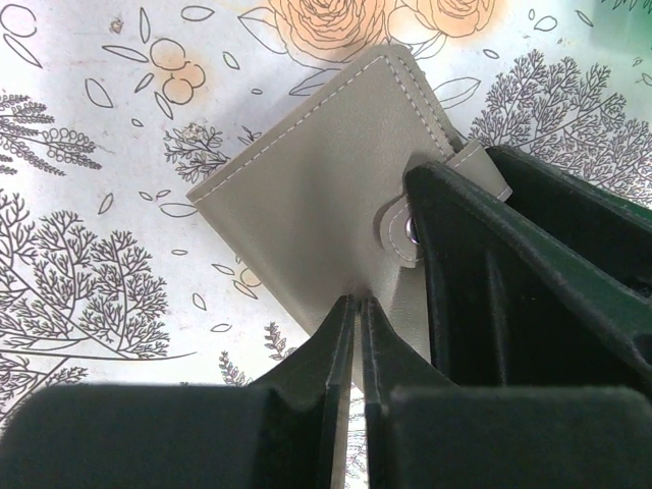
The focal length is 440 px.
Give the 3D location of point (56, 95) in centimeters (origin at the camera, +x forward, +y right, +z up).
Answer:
(12.9, -7.5, 4.2)

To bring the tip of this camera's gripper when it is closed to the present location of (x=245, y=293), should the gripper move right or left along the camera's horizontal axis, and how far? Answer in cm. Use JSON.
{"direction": "left", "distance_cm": 3.9}

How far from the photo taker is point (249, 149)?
0.12 meters

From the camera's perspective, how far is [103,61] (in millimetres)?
128

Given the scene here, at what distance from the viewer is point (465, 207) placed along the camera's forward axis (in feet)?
0.38

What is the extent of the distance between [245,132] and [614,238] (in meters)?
0.12

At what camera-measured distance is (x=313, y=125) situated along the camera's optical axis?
125 mm

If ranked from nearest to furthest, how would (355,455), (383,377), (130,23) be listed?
1. (383,377)
2. (130,23)
3. (355,455)

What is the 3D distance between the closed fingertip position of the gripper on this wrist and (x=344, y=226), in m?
0.03

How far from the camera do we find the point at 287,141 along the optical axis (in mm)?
125

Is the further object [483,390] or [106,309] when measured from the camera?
[106,309]

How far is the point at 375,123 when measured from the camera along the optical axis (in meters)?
0.13

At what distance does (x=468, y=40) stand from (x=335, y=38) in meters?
0.04

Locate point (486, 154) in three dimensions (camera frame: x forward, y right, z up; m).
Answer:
(0.135, 0.051, 0.029)

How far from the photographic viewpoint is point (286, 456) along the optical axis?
0.04 meters

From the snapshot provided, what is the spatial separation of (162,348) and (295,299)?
0.05 m

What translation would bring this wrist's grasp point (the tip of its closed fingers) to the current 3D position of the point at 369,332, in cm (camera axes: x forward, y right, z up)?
(-4.2, -0.1, -0.1)

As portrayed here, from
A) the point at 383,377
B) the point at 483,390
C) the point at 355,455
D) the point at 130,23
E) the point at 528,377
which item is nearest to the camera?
the point at 483,390

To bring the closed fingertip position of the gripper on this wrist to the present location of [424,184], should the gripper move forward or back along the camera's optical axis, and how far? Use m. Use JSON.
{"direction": "back", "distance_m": 0.023}

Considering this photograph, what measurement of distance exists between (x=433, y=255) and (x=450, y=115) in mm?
51

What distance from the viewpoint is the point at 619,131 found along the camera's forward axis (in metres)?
0.16

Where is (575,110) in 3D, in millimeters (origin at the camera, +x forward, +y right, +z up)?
(153, 91, 49)

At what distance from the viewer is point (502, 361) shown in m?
0.11

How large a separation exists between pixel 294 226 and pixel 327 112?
0.04m

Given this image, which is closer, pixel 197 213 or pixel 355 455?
pixel 197 213

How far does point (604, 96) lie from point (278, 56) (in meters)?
0.12

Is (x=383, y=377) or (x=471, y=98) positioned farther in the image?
(x=471, y=98)
